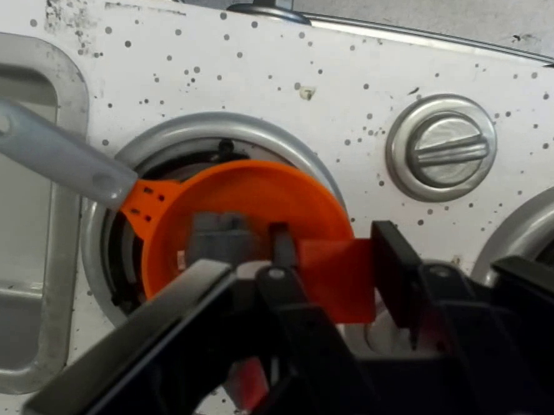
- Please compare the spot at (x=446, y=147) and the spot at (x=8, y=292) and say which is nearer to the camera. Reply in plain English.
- Comparing the spot at (x=446, y=147) and the spot at (x=8, y=292), the smaller distance from the camera belongs to the spot at (x=446, y=147).
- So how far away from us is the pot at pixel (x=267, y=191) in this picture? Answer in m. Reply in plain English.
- In this image, the depth of the pot at pixel (x=267, y=191) is roughly 0.181 meters.
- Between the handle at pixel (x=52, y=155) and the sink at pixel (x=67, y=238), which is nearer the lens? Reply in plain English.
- Between the sink at pixel (x=67, y=238) and the handle at pixel (x=52, y=155), the one closer to the camera is the handle.
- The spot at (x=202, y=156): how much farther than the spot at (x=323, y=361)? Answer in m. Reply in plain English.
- Relative to the spot at (x=323, y=361), the spot at (x=202, y=156) is further back by 0.130 meters.
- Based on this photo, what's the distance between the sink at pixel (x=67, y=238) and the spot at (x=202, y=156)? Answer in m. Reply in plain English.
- The 3D distance between the sink at pixel (x=67, y=238) and the spot at (x=202, y=156) comes to 0.084 meters.
